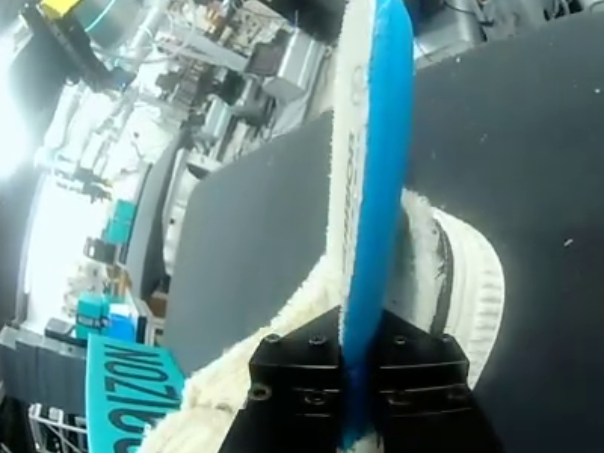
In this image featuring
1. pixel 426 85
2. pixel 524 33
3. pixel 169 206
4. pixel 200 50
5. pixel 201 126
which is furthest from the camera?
pixel 201 126

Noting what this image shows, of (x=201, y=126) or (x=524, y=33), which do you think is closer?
(x=524, y=33)

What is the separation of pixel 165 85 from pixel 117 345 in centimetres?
339.8

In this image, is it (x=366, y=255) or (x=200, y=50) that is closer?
(x=366, y=255)

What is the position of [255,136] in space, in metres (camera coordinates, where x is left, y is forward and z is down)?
(0.340, 2.203, -0.630)

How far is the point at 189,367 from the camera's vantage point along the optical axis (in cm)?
42.1

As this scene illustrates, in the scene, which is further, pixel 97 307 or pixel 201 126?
pixel 201 126

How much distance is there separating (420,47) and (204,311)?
2.910 ft

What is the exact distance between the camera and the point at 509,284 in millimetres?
120

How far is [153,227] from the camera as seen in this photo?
1.15 meters

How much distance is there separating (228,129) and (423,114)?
293.3 cm

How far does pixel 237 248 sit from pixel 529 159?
1.019 ft

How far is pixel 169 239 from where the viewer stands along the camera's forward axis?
46.56 inches

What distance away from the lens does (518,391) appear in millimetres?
101

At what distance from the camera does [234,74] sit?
2.17m

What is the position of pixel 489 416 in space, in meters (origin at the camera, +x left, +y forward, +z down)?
(-0.080, 0.108, 0.090)

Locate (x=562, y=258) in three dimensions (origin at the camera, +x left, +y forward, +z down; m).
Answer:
(-0.108, 0.101, 0.017)

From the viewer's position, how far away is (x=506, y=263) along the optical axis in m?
0.12

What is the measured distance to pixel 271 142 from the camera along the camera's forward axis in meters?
0.38

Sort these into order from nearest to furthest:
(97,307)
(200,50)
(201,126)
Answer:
(97,307)
(200,50)
(201,126)

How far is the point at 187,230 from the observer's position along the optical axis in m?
0.59

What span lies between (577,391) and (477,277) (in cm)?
7.1

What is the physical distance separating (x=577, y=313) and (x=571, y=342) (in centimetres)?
1.2
